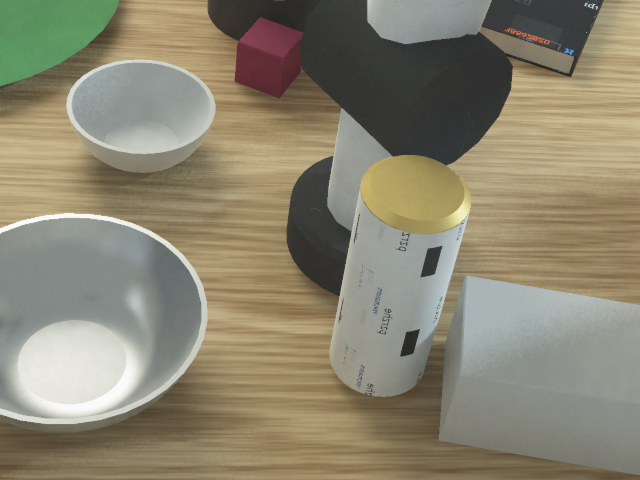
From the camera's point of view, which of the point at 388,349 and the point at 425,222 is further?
the point at 388,349

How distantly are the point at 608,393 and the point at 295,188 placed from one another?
0.221m

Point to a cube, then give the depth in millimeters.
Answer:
[268, 57], 776 millimeters

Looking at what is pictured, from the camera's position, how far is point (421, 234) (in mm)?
535

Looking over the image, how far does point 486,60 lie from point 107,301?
0.798ft

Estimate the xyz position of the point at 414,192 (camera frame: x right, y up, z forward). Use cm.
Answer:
(4.4, 2.2, 54.7)

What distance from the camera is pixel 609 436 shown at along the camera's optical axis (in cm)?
59.2

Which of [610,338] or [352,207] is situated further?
[352,207]

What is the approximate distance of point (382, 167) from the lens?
0.557 metres

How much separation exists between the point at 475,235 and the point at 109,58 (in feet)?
0.929

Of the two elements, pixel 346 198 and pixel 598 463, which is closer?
pixel 598 463

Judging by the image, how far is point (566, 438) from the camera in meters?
0.597

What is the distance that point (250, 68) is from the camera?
0.789 metres

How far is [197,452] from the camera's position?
0.592 m

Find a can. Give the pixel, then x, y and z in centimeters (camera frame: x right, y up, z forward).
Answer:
[397, 273], at (3.7, -1.6, 55.4)

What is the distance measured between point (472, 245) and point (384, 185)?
0.604 ft

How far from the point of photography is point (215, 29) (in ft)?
2.768

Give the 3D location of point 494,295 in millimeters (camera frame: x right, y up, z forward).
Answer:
(91, -29, 612)

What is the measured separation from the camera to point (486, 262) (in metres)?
0.709
